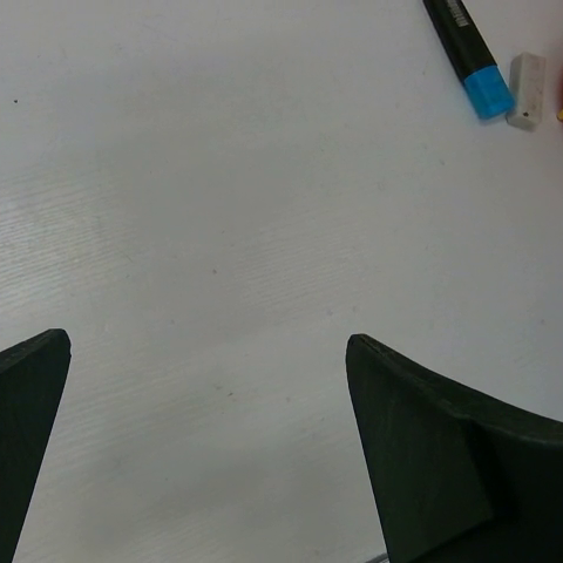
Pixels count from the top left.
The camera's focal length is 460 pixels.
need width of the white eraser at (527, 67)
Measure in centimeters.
About 2.3 centimeters.
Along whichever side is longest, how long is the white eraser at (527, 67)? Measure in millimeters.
About 57 millimeters.
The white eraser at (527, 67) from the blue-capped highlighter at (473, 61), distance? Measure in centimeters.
About 4.7 centimeters.
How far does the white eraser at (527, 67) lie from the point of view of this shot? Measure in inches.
About 13.1 inches.
